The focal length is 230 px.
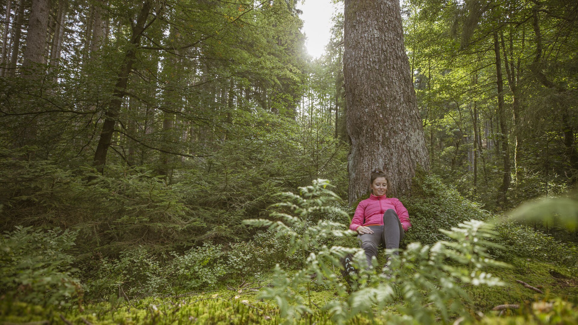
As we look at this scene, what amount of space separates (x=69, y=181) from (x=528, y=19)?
1250 centimetres

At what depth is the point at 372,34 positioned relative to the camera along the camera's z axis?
5.00 meters

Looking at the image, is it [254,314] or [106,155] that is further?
[106,155]

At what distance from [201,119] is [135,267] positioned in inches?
174

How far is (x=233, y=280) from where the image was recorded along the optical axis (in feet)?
11.4

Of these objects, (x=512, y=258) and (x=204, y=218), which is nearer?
(x=512, y=258)

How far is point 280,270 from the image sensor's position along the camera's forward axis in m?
1.58

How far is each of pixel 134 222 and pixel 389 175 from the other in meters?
5.06

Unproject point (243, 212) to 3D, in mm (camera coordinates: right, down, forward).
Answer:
(-1130, 1244, 5672)

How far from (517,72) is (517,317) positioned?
50.7ft

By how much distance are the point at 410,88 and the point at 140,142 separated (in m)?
7.41

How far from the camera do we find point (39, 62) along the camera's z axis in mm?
7637

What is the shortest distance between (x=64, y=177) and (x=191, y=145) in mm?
3146

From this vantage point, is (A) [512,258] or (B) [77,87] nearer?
(A) [512,258]

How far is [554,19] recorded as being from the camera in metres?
7.46

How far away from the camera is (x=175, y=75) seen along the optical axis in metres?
7.43

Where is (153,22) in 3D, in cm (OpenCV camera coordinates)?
(-392, -406, 652)

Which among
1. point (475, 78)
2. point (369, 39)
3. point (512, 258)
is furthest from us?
point (475, 78)

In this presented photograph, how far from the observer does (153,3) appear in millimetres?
5926

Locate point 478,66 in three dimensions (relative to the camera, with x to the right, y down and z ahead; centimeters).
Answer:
(978, -493, 1166)

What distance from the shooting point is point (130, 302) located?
2.45 metres

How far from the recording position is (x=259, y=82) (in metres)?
10.5

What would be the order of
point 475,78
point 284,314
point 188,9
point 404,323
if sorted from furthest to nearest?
1. point 475,78
2. point 188,9
3. point 284,314
4. point 404,323
